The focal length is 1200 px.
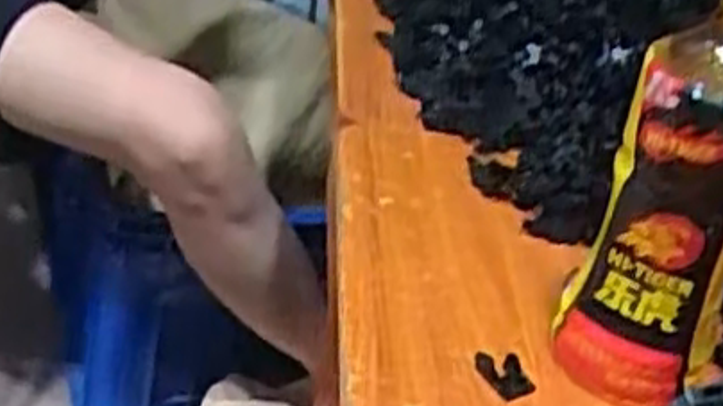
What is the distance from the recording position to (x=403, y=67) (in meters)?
0.768

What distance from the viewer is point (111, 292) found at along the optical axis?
4.334ft

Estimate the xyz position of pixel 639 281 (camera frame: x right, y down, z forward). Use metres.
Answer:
(0.118, 0.033, 0.508)

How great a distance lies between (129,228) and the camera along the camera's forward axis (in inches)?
47.72

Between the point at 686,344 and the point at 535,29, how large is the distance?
323 mm

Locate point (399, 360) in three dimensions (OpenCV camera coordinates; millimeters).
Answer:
(17, 70, 537)

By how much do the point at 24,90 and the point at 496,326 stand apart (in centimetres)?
57.6

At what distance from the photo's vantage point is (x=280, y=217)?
1.068 meters

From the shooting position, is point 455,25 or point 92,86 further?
point 92,86

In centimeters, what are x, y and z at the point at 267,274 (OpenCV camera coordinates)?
(-8.2, 6.2, 104.7)

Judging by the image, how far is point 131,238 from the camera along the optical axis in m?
1.218

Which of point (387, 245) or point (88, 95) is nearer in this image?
point (387, 245)

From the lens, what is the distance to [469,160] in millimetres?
693

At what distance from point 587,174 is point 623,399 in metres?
0.176

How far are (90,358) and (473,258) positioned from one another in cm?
90.9

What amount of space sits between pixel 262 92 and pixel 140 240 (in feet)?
1.301

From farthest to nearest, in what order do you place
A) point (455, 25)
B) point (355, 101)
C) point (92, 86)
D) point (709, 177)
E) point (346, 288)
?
point (92, 86) > point (455, 25) > point (355, 101) > point (346, 288) > point (709, 177)

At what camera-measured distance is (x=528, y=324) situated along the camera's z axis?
0.563m

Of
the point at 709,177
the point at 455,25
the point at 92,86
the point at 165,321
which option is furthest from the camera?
the point at 165,321

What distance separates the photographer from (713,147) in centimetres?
46.6

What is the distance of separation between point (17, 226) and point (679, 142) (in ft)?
3.906

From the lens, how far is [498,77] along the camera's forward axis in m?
0.754

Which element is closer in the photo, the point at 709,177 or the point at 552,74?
the point at 709,177
